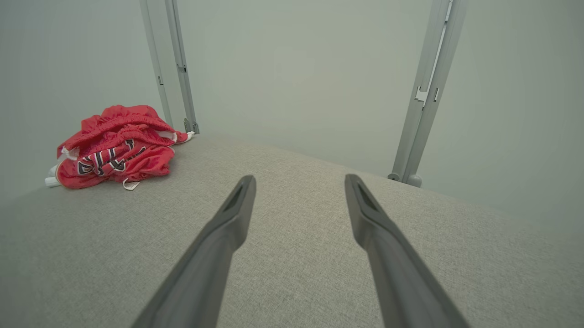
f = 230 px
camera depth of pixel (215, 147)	529 millimetres
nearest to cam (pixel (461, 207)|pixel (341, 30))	pixel (461, 207)
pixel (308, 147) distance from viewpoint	851 millimetres
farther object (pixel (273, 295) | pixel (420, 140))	pixel (420, 140)
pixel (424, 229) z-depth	296 millimetres
